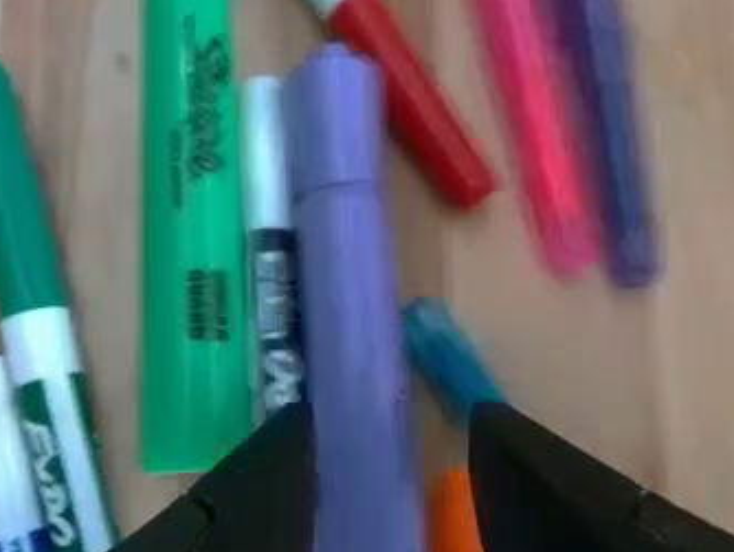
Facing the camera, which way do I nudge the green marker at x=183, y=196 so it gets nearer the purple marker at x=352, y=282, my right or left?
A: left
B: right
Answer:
A: left
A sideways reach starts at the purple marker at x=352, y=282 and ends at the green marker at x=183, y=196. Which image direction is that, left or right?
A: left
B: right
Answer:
A: left
